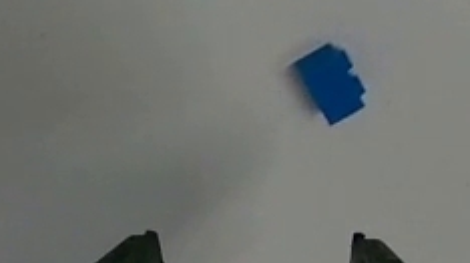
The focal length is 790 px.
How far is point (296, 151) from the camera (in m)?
0.195
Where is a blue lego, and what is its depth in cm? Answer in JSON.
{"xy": [332, 85], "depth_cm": 18.2}
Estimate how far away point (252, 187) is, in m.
0.198
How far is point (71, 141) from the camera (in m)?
0.178
